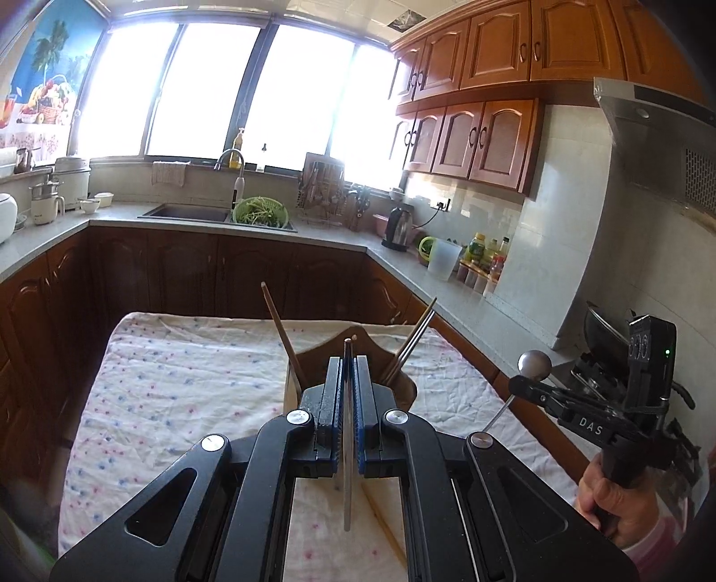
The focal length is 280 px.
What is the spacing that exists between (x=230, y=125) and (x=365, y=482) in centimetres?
198.0

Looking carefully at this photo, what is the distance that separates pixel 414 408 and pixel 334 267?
38.96 inches

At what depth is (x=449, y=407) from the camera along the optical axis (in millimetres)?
483

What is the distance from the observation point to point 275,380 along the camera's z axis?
0.454 metres

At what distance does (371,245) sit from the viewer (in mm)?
1432

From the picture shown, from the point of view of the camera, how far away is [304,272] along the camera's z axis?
1338 millimetres

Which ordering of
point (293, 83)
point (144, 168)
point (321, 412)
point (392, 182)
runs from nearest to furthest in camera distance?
point (321, 412) < point (144, 168) < point (293, 83) < point (392, 182)

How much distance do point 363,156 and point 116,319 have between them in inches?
76.00

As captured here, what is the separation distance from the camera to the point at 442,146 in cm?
123.3

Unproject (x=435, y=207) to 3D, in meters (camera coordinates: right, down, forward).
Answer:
(0.611, -0.580, 1.717)

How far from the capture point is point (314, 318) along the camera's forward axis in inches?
57.85

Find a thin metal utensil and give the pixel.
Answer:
(347, 448)

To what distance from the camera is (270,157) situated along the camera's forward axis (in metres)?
1.663

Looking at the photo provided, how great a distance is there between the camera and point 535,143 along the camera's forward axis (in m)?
0.748

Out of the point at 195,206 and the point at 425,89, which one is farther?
the point at 195,206

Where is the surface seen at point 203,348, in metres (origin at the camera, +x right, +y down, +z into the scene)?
(-0.266, 0.104, 0.468)

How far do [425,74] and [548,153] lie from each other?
89.7cm

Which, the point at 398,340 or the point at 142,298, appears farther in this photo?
the point at 142,298
